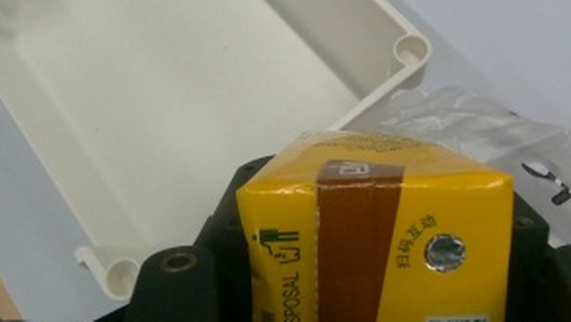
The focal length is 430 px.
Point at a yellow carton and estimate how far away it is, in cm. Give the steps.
Position in the image: (375, 213)
Opposite edges: (252, 272), (505, 272)
Size in the image = 505 − 252 = 253 px
Real size ≈ 4.2 cm
Distance = focal length × real size ÷ size in the image = 430 × 4.2 ÷ 253 = 7.1 cm
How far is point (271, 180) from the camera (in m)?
0.070
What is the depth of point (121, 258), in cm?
19.2
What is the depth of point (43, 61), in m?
0.319
